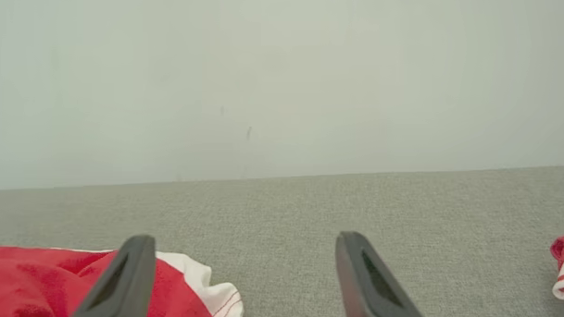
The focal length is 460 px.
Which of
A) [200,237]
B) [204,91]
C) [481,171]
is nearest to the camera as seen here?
[200,237]

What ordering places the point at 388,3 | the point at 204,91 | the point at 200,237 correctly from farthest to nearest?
the point at 204,91 → the point at 388,3 → the point at 200,237

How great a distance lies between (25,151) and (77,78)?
0.539ft

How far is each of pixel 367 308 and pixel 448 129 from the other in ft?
1.876

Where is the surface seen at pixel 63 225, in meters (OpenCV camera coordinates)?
(-0.202, 0.060, 0.404)

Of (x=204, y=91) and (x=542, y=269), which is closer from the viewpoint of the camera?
(x=542, y=269)

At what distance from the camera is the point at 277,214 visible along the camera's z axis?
1.258ft

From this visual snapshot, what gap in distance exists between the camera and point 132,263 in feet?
0.309

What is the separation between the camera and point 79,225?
1.314ft

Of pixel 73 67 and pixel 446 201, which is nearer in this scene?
pixel 446 201

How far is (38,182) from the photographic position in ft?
2.416

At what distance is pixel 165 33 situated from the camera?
627 mm

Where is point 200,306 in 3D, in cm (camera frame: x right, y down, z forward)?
(-4.5, 8.1, 23.8)

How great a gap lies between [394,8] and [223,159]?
0.297m

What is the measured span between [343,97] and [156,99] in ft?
0.853

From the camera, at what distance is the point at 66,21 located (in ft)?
2.100

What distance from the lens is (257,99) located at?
63.8cm

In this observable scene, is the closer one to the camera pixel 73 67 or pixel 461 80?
pixel 461 80

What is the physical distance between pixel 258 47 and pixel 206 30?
0.237 feet

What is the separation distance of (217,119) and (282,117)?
0.308 feet

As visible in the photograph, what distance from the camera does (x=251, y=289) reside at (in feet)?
0.944

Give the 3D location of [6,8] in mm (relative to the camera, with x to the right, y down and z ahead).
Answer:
(-382, -207, 646)

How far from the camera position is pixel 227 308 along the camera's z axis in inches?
9.47
